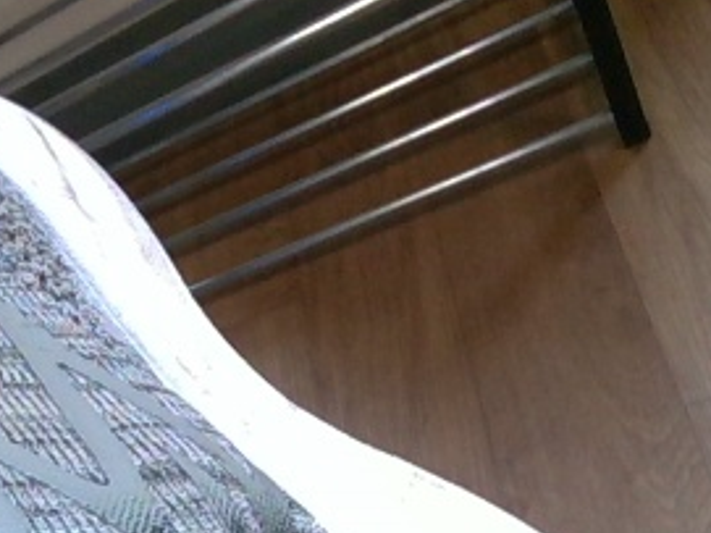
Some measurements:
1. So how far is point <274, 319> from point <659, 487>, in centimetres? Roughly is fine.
29
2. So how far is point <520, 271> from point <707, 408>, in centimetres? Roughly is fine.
15
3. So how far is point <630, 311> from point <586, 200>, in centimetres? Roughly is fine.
9
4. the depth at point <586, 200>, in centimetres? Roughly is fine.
73
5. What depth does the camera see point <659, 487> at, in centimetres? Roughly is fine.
59
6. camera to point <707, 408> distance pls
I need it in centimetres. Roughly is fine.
61
